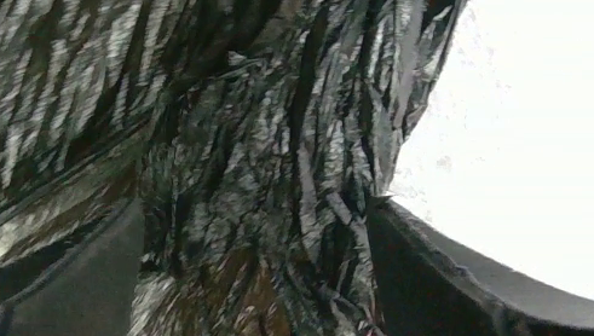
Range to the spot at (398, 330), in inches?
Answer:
5 in
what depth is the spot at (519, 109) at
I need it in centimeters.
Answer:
28 cm
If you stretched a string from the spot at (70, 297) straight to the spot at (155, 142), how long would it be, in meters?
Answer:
0.09 m
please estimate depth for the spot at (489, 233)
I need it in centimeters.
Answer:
29 cm
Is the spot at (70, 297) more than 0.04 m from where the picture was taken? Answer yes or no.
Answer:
yes
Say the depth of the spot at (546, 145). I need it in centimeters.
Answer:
31 cm
